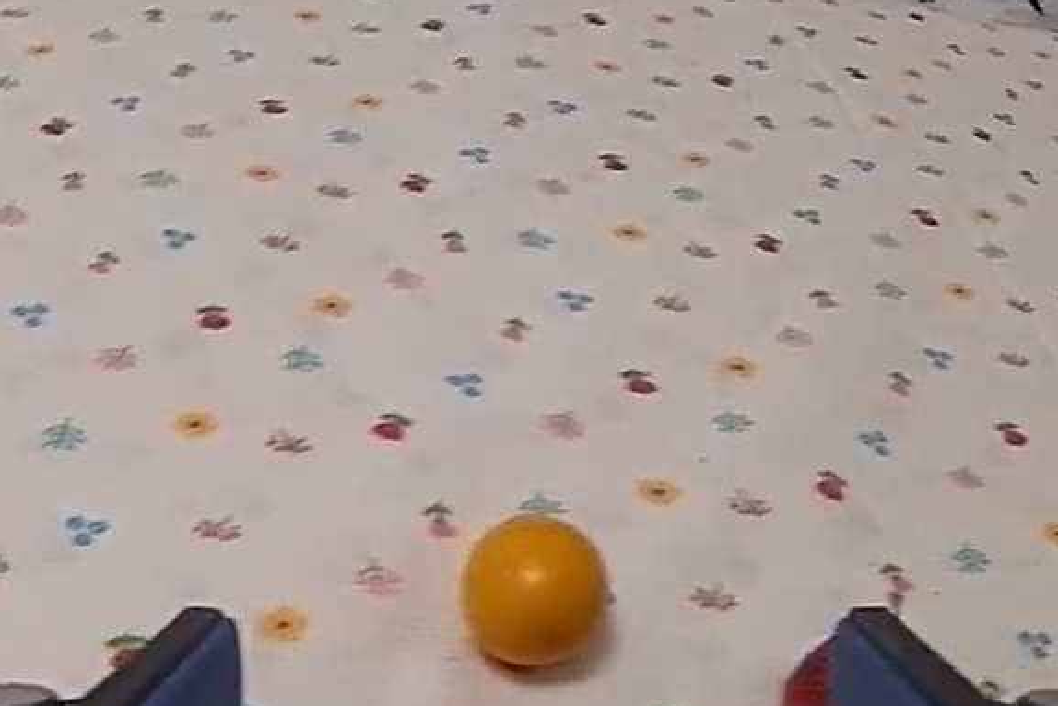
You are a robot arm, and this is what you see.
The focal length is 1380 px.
<question>Find the depth of the small orange located at column 533, row 587. Report lengths in cm. No need to be exact.</question>
<answer>About 21 centimetres.</answer>
<question>Is the small orange located at column 533, row 587's width bigger than 1 centimetre? (yes/no)</question>
<answer>Yes.</answer>
